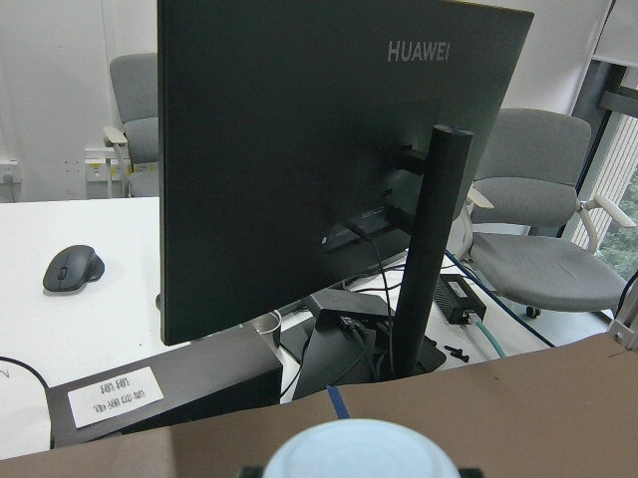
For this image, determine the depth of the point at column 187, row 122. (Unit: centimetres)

32.9

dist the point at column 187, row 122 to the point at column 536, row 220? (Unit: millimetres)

1708

